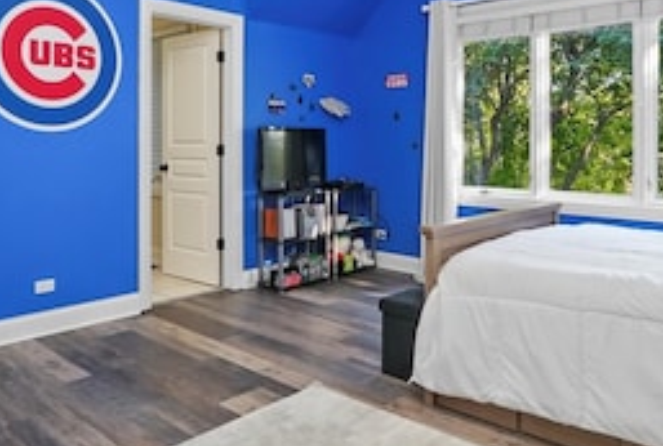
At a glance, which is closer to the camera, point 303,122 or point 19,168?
point 19,168

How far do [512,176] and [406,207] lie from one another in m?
0.96

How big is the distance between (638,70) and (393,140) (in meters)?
2.05

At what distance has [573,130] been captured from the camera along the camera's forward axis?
15.0 feet

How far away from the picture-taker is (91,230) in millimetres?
3886

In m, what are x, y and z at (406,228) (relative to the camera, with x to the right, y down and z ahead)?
(0.65, 0.00, 5.46)

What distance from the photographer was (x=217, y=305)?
4.40 metres

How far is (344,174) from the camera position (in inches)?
225

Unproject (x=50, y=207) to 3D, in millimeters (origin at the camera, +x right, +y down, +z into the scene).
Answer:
(-1762, -122, 3661)

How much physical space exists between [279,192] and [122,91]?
1.57 m

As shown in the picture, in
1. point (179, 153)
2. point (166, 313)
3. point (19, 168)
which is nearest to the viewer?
point (19, 168)

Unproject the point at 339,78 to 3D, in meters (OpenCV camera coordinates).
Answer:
(0.06, -1.41, 5.57)

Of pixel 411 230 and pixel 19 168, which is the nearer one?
pixel 19 168

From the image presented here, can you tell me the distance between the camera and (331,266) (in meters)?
5.21

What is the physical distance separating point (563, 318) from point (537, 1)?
2992 mm

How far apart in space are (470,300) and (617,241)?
91 cm

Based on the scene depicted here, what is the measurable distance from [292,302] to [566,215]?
2105 millimetres

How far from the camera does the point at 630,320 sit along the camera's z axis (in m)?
2.23

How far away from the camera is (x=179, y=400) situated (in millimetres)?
2828

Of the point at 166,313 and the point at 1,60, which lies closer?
the point at 1,60

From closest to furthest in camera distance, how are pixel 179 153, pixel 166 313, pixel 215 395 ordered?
1. pixel 215 395
2. pixel 166 313
3. pixel 179 153

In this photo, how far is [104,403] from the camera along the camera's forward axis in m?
2.79

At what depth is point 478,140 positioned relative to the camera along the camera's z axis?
5104mm
